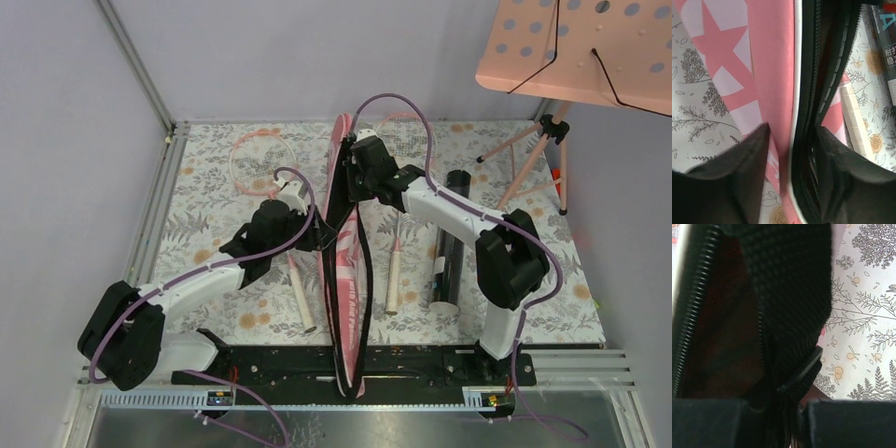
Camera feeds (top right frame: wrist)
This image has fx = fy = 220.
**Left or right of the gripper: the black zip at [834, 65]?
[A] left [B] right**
B

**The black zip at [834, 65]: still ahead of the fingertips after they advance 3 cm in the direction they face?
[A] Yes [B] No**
B

